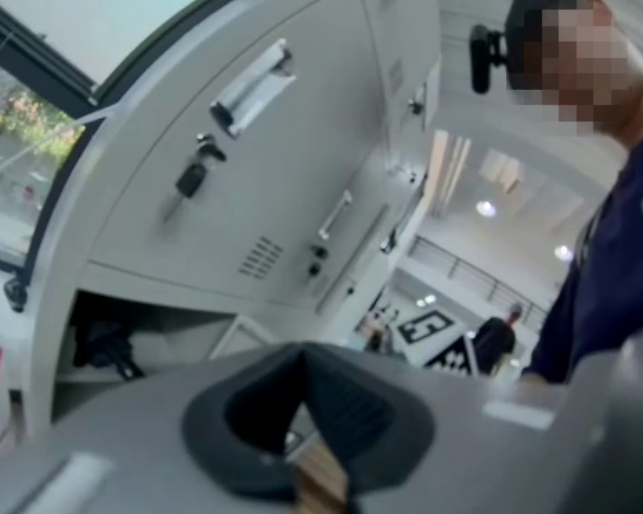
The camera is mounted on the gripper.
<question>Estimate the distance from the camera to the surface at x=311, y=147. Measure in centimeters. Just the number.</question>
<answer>25.8</answer>
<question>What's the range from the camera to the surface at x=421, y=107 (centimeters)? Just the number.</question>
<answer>43.1</answer>
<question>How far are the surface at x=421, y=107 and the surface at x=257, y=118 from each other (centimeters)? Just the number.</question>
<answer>47.3</answer>
